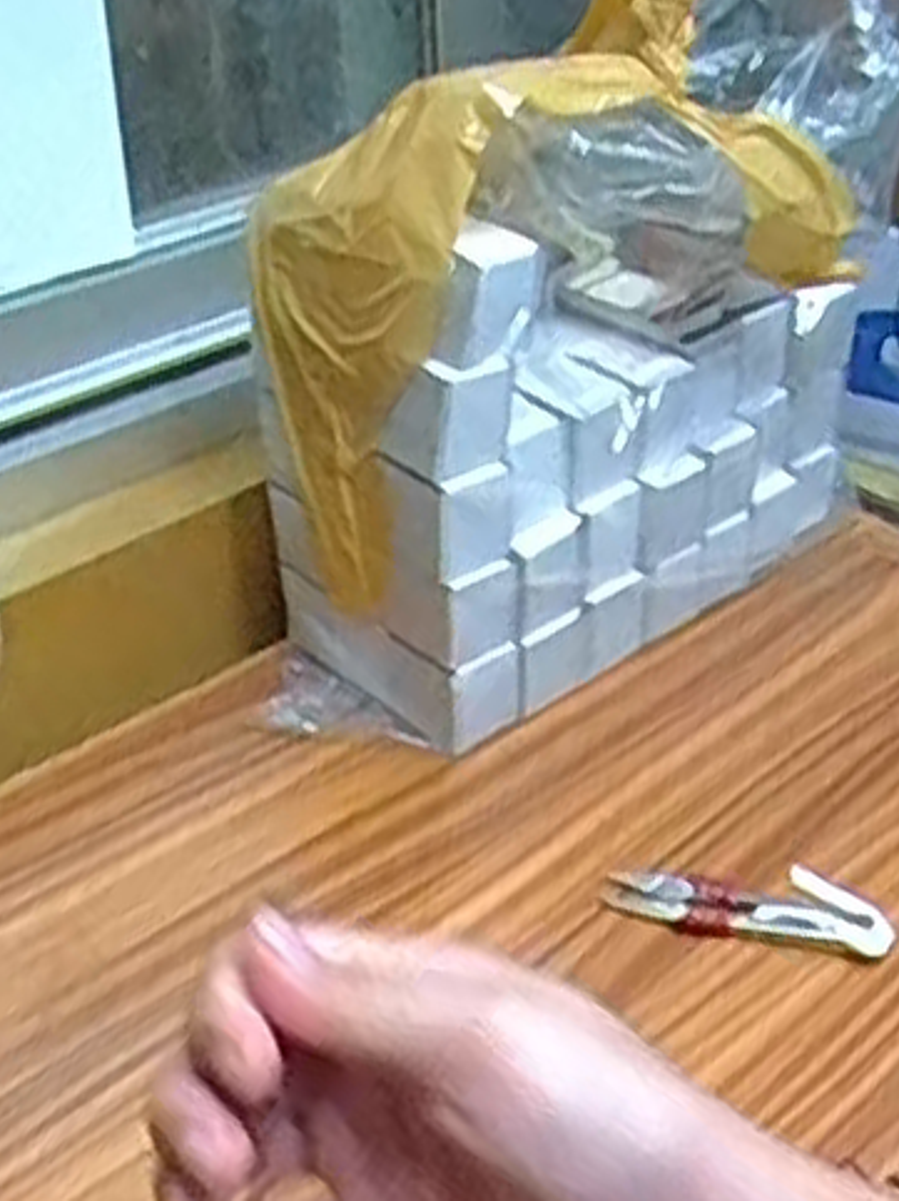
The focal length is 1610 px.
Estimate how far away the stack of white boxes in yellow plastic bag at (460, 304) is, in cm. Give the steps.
Endpoints: (478, 70), (478, 744)
True span ≈ 30.1 cm
Span in pixels = 744 - 70 = 674 px
Depth = focal length * true span / span in pixels = 1610 * 30.1 / 674 = 71.9 cm
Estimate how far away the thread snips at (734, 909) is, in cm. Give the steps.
Endpoints: (607, 879), (894, 926)
True span ≈ 11.1 cm
Span in pixels = sqrt((894 - 607)^2 + (926 - 879)^2) = 291 px
Depth = focal length * true span / span in pixels = 1610 * 11.1 / 291 = 61.4 cm
